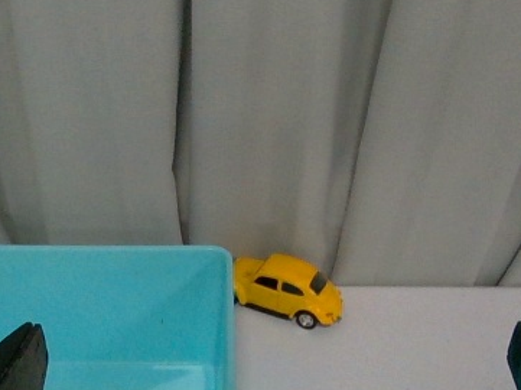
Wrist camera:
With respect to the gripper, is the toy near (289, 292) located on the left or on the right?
right
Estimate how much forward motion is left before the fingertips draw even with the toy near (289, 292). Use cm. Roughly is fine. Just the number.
28
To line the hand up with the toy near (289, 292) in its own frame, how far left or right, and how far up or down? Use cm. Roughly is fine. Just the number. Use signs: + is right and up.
(5, -22)
